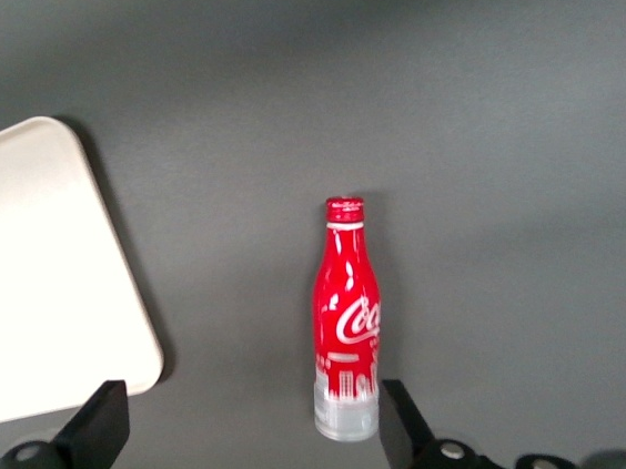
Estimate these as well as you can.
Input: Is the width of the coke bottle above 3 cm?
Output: Yes.
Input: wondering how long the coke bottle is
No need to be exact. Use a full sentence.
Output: The estimate for the length of the coke bottle is 18 cm.
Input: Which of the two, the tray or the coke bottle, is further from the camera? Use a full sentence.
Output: Checking the tray against the coke bottle, the farther from the camera turns out to be the tray.
